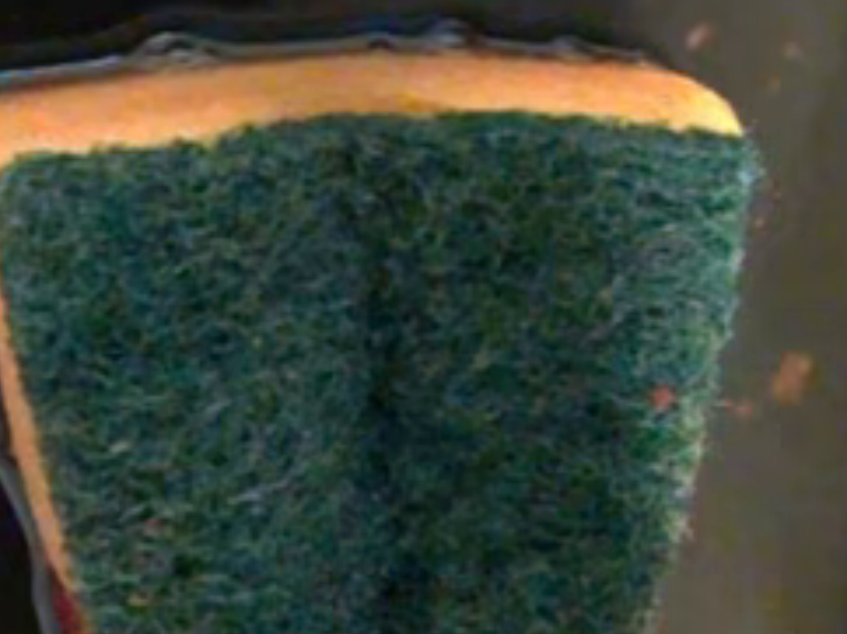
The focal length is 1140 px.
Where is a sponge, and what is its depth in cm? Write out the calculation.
Location: (362, 267)
Opposite edges: (29, 491), (683, 498)
Apparent size = √((683 - 29)² + (498 - 491)²) = 654 px
Real size ≈ 4.5 cm
Depth = focal length × real size / apparent size = 1140 × 4.5 / 654 = 7.8 cm
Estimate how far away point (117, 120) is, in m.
0.072
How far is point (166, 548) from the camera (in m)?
0.076
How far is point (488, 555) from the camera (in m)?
0.080
